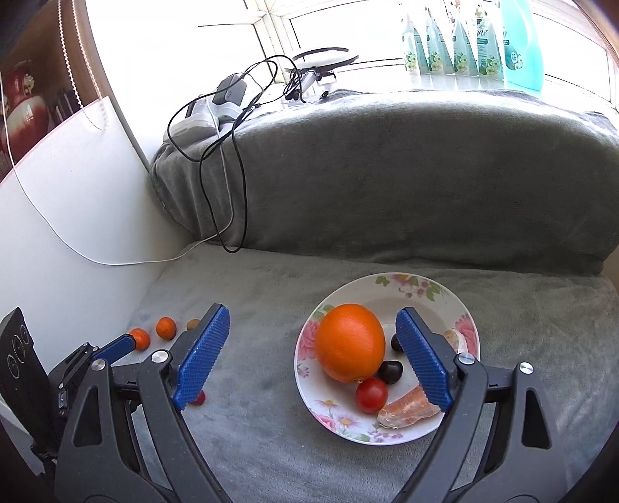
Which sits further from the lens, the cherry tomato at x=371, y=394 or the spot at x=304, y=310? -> spot at x=304, y=310
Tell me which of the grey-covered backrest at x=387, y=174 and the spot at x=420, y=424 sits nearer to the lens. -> spot at x=420, y=424
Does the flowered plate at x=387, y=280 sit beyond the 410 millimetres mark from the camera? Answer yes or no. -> no
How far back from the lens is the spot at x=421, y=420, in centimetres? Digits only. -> 14.3
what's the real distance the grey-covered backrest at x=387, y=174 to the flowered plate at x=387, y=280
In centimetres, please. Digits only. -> 11.6
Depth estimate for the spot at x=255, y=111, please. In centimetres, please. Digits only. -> 34.7
